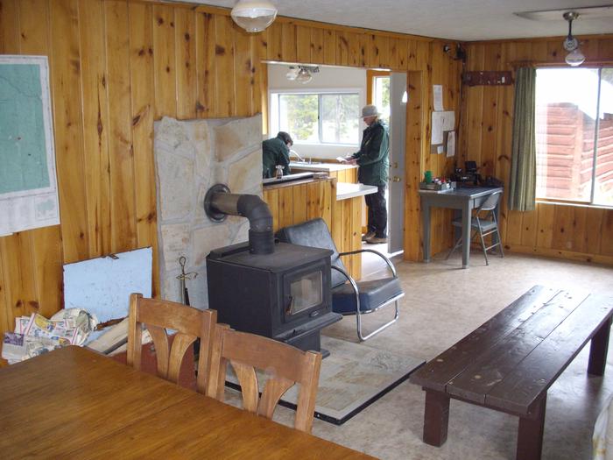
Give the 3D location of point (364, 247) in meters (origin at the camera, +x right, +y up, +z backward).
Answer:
(0.63, -0.19, -7.07)

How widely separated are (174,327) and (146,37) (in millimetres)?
1877

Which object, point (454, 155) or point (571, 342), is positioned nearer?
point (571, 342)

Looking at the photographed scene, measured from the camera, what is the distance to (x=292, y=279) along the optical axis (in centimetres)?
359

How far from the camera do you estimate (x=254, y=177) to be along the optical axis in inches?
169

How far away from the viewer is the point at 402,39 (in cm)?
573

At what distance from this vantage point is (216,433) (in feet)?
5.86

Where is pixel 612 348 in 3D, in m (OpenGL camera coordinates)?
(2.00, -0.77, -4.30)

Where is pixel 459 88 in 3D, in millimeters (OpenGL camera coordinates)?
(1582, 1469, -6816)

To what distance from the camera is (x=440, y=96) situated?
21.2 feet

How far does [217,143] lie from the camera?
3.99 metres

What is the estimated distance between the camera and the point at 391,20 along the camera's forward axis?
467 centimetres

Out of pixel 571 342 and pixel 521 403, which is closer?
pixel 521 403

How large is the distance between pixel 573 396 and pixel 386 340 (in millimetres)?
1253

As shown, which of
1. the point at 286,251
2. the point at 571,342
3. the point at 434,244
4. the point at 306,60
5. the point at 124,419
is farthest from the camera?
the point at 434,244

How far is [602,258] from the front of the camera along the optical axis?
20.6 ft

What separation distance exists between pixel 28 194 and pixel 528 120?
493 cm

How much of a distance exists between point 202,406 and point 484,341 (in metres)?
1.79

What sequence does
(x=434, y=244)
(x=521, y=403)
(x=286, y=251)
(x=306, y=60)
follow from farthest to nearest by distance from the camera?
1. (x=434, y=244)
2. (x=306, y=60)
3. (x=286, y=251)
4. (x=521, y=403)

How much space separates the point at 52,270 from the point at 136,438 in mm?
1696

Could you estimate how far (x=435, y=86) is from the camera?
6348mm

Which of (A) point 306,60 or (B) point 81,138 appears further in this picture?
(A) point 306,60

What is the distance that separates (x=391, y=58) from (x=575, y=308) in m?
2.78
